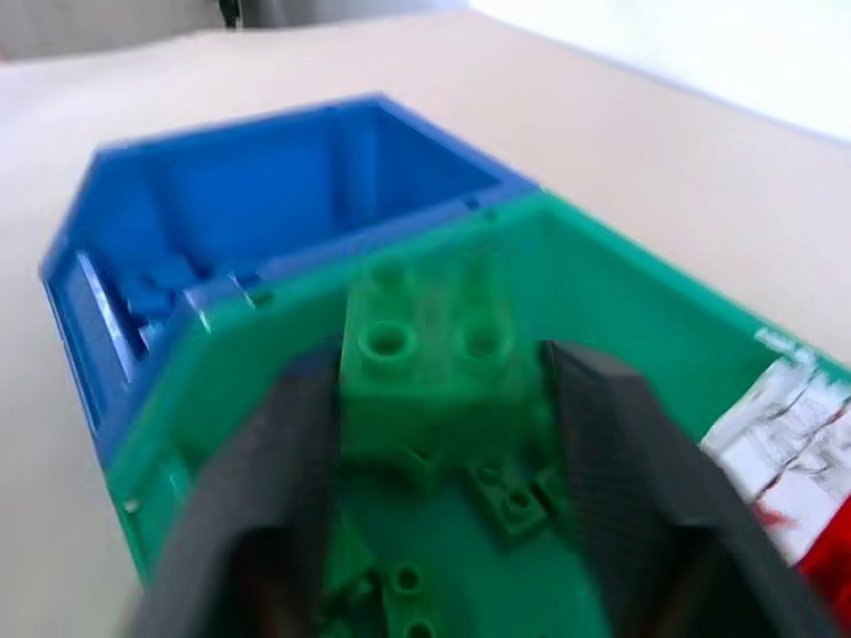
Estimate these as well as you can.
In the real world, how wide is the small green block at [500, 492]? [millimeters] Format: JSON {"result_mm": 17}
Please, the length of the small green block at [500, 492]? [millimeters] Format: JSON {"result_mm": 30}
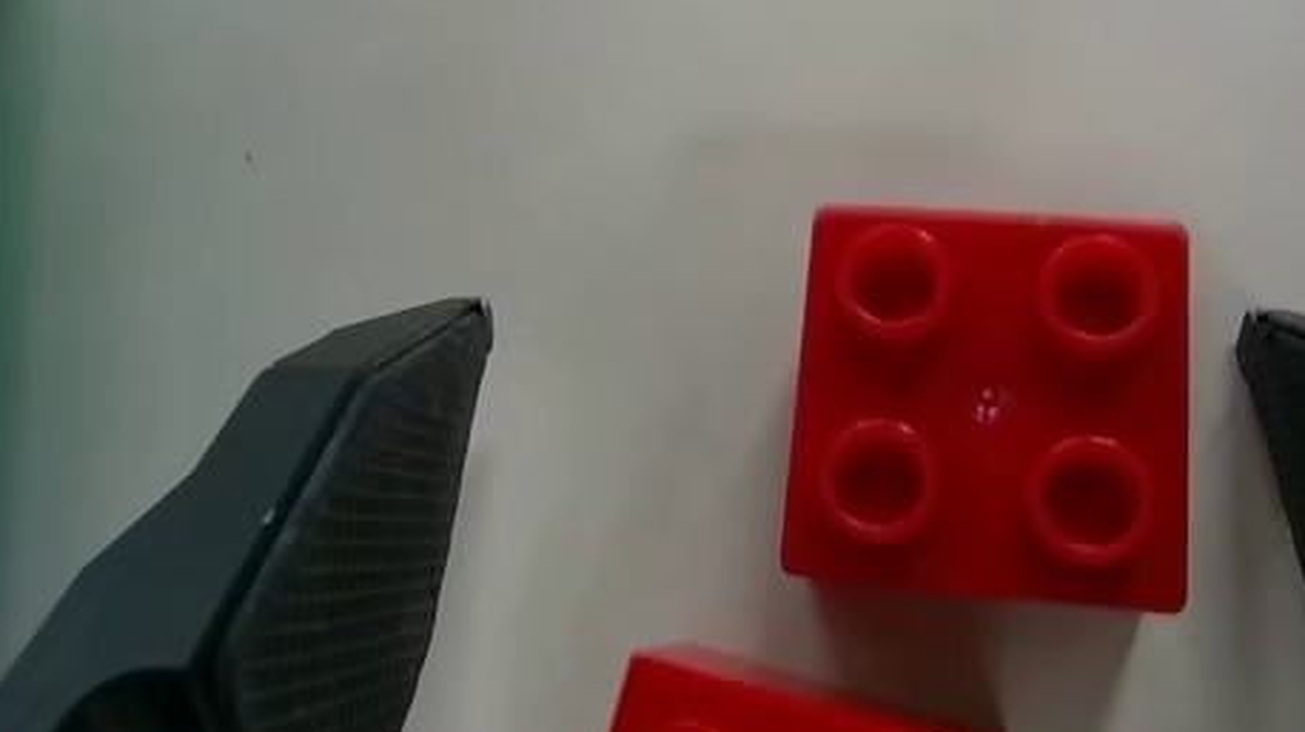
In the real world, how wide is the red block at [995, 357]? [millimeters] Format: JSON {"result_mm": 31}
